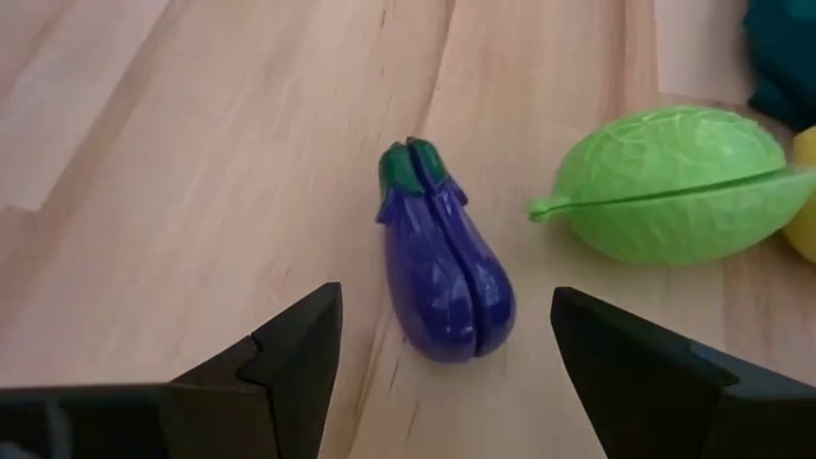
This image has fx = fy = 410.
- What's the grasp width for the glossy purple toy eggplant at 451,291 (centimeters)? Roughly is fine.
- About 3 cm across.
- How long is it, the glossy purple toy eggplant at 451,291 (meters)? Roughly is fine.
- My estimate is 0.07 m.
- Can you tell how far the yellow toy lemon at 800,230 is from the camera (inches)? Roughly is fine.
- The camera is 5 in from the yellow toy lemon at 800,230.
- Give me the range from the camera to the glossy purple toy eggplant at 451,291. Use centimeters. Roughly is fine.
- It's 11 cm away.
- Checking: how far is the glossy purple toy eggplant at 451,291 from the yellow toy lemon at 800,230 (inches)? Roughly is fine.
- approx 5 in
